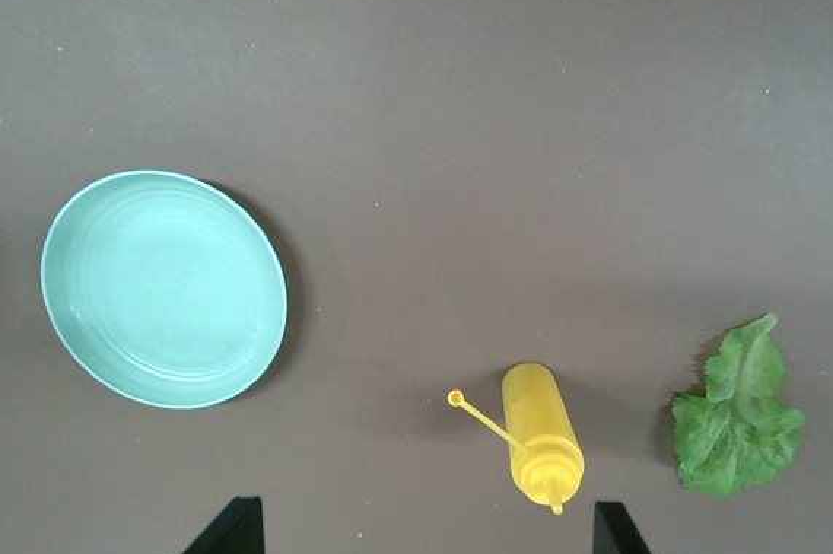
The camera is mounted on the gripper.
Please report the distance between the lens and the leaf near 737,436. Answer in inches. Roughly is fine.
20

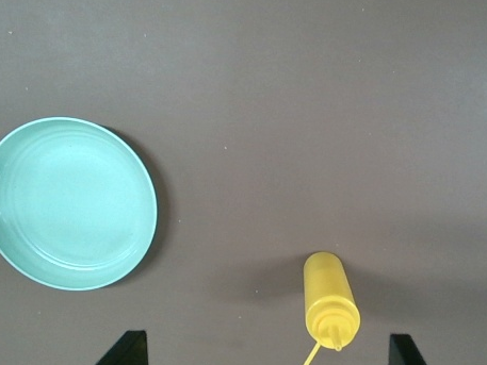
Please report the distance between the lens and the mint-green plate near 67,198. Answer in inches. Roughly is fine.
19

